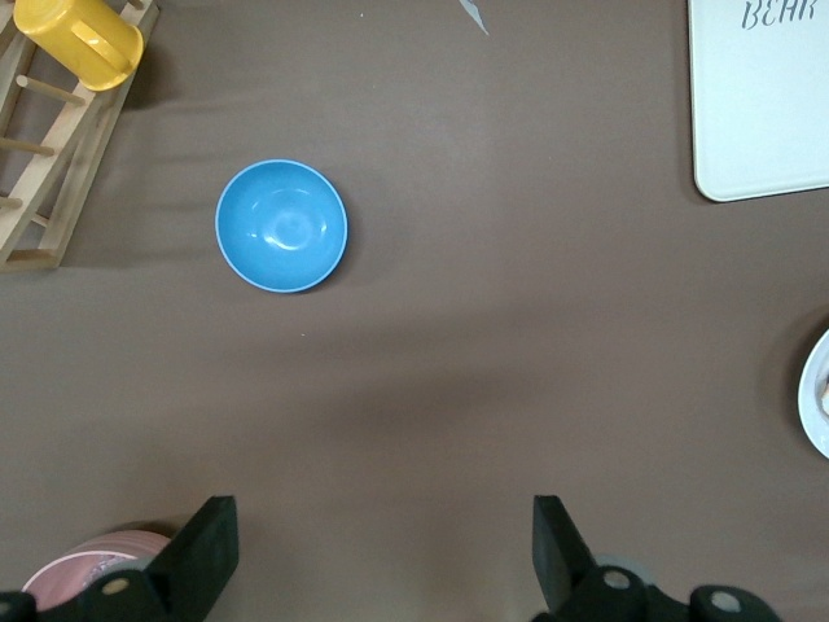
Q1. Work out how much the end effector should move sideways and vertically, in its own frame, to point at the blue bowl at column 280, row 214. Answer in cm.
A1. left by 14.2 cm, up by 14.0 cm

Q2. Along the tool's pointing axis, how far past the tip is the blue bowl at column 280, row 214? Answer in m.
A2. roughly 0.399 m

